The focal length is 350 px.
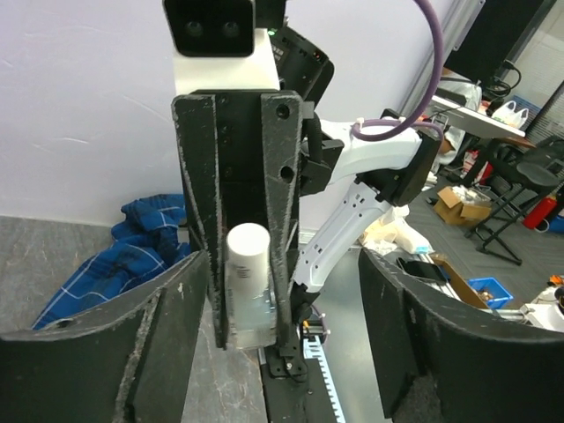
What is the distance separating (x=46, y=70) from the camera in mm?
585

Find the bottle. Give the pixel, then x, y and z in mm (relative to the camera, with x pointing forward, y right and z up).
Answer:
(247,281), at (134, -15, -27)

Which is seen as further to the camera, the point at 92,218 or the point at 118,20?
the point at 92,218

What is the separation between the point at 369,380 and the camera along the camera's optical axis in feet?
2.119

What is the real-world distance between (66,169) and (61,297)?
0.926 ft

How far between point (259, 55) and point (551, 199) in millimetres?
4215

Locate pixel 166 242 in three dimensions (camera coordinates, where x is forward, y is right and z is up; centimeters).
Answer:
(64.5, -22.7, -5.6)

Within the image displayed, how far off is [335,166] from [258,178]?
187mm

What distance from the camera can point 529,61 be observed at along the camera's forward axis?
3.946 metres

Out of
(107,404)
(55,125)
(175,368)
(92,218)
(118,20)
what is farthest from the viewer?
(92,218)

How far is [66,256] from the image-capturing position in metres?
0.649

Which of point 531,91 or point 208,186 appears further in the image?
point 531,91

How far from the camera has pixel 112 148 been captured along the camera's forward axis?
69.1 centimetres

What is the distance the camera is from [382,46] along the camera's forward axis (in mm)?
693

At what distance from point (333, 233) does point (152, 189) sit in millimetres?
432

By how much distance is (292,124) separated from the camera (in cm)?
18.0

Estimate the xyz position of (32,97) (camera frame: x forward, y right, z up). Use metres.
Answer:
(0.603, -0.451, 0.204)

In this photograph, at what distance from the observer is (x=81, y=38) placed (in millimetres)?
568
